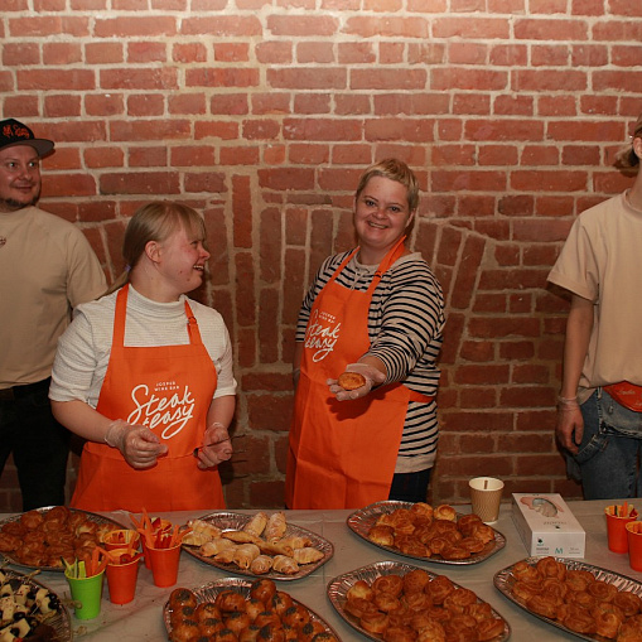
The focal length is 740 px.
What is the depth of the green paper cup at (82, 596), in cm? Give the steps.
Opposite edges: (85, 577), (85, 621)
Physical size ~ 9.0 cm
Size in pixels = 621 - 577 = 44 px
Depth = focal length * physical size / size in pixels = 740 * 9.0 / 44 = 151.4 cm
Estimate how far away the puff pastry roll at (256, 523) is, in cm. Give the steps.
Opposite edges: (264, 512), (250, 534)
Physical size ~ 6.7 cm
Size in pixels = sqrt((264 - 250)**2 + (534 - 512)**2) = 26 px
Depth = focal length * physical size / size in pixels = 740 * 6.7 / 26 = 190.7 cm
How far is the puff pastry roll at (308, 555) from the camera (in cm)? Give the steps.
Opposite edges: (293, 558), (323, 553)
Physical size ~ 7.0 cm
Size in pixels = sqrt((323 - 293)**2 + (558 - 553)**2) = 30 px
Depth = focal length * physical size / size in pixels = 740 * 7.0 / 30 = 172.7 cm
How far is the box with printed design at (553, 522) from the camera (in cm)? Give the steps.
Opposite edges: (516, 526), (582, 526)
Physical size ~ 15.9 cm
Size in pixels = 582 - 516 = 66 px
Depth = focal length * physical size / size in pixels = 740 * 15.9 / 66 = 178.3 cm
